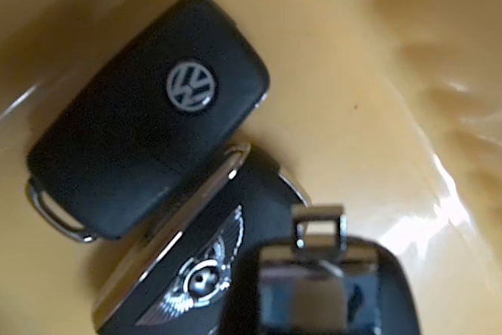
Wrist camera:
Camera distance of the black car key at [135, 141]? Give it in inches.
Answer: about 5.1in
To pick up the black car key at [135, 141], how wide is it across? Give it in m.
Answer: about 0.035m
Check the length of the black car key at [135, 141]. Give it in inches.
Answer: about 2.8in
